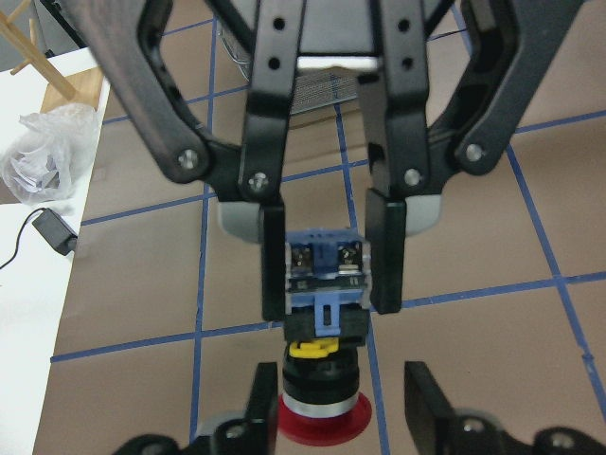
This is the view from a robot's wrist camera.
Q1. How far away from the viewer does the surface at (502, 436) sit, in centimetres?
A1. 11.3 centimetres, roughly.

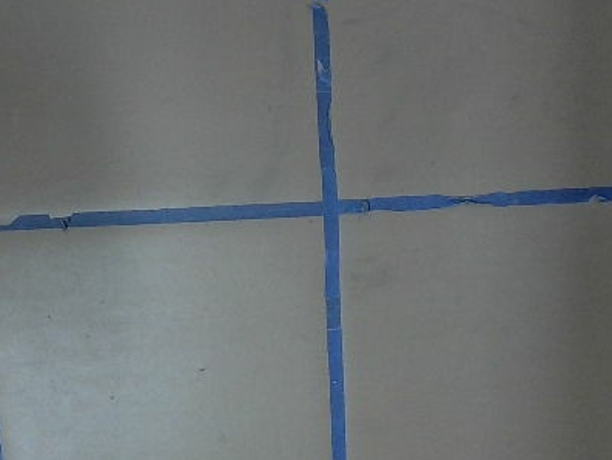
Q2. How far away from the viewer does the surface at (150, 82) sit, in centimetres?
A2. 47.3 centimetres, roughly.

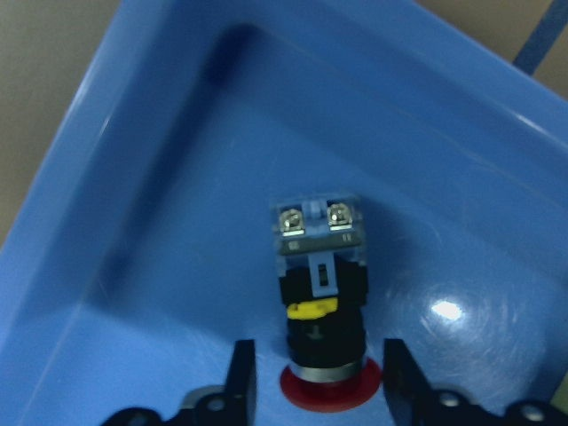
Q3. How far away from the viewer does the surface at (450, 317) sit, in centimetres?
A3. 18.0 centimetres, roughly.

